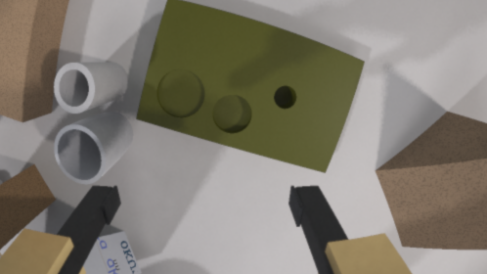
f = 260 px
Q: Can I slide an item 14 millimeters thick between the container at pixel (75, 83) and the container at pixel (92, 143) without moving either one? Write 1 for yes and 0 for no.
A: 0
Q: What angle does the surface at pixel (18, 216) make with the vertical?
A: 0°
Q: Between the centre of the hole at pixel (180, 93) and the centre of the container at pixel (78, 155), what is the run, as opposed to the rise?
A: 72 millimeters
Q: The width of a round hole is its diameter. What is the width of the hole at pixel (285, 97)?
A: 16 millimeters
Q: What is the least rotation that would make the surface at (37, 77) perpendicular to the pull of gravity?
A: 90°
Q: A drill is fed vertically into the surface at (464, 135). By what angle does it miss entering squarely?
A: 90°
